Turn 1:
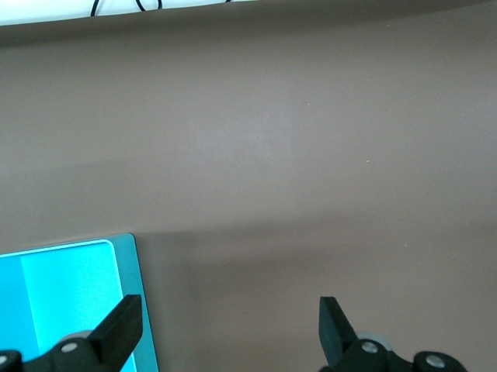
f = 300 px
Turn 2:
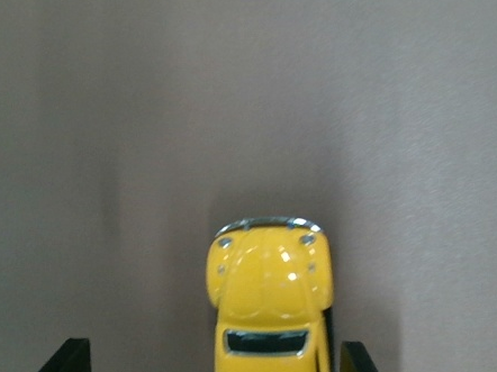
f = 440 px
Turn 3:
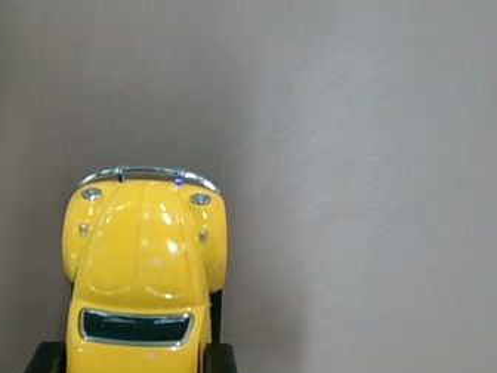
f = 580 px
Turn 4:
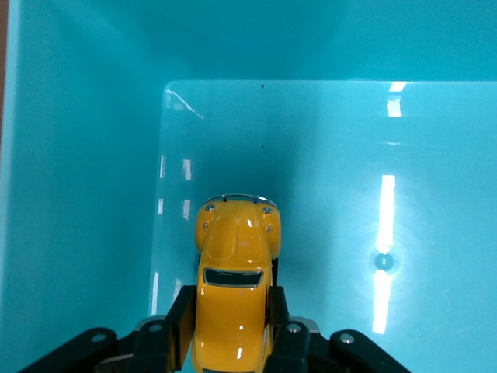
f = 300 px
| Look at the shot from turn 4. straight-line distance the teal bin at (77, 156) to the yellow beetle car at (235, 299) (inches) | 4 |
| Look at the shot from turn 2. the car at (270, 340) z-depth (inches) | 6 |
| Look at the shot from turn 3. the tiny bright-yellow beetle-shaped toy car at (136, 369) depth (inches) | 5 |
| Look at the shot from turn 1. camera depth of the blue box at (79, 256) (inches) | 22 |
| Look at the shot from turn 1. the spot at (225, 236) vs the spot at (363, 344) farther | spot at (225, 236) |
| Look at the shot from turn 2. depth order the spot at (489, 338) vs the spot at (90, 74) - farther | spot at (90, 74) |
